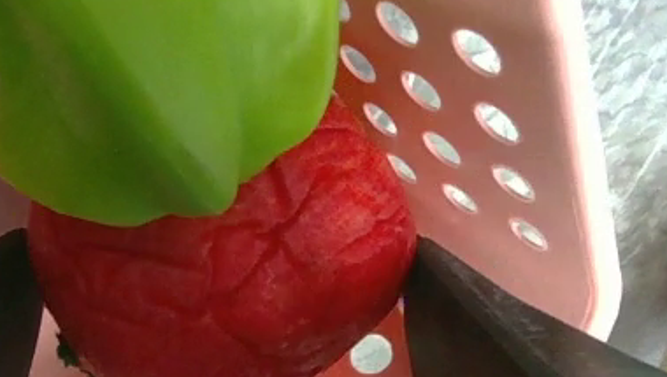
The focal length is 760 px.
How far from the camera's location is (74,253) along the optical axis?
10.8cm

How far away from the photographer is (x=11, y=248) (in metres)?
0.125

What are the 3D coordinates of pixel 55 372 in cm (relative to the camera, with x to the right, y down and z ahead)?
(-6.3, 4.2, 16.7)

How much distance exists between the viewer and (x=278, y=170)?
0.361 ft

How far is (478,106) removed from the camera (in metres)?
0.116

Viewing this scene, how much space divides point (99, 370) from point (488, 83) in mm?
73

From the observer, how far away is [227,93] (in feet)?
0.283

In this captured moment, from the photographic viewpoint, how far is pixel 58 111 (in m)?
0.085

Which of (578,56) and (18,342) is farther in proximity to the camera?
(18,342)

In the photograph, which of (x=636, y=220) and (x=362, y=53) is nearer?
(x=362, y=53)

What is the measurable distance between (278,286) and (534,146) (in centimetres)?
4.2

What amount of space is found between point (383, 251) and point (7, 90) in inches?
2.40

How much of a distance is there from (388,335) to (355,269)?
0.041 m

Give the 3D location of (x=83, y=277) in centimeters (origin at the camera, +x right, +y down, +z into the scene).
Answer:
(-3.7, 1.3, 10.8)

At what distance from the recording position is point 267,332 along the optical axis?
110 mm

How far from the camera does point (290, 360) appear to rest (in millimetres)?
115

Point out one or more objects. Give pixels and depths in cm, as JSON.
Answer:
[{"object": "red fruit", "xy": [222, 288], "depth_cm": 10.7}]

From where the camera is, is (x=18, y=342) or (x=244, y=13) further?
(x=18, y=342)
